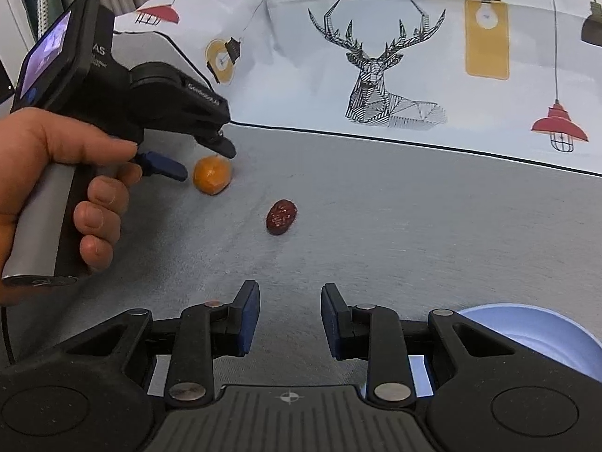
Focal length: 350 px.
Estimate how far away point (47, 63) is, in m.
0.175
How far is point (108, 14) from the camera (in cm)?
19.7
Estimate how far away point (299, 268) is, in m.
0.279
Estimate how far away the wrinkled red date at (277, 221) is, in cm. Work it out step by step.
True span ≈ 3.3 cm
Opposite edges: (270, 233), (290, 201)
Apparent span = √((290 − 270)² + (233 − 201)²) = 38 px
Depth = focal length × true span / apparent span = 350 × 3.3 / 38 = 30.4 cm
